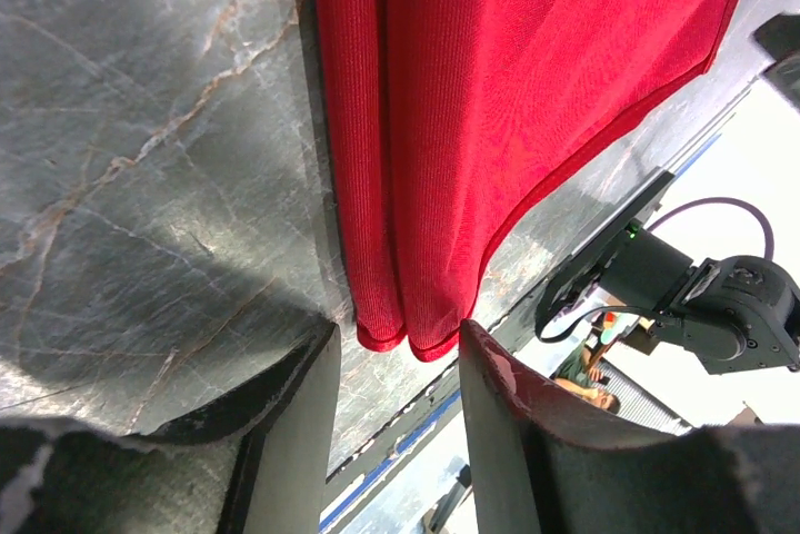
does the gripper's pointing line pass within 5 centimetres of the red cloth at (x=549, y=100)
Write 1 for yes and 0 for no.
0
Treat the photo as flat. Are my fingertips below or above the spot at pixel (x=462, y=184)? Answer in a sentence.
In the photo, the fingertips are below the spot at pixel (x=462, y=184).
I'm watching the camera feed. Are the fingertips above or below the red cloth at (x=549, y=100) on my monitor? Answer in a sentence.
The fingertips appear below the red cloth at (x=549, y=100) in the 2D image.
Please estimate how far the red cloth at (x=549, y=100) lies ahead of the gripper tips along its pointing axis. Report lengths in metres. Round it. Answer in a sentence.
For the fingertips to be even with the red cloth at (x=549, y=100), the arm must advance 0.07 metres.
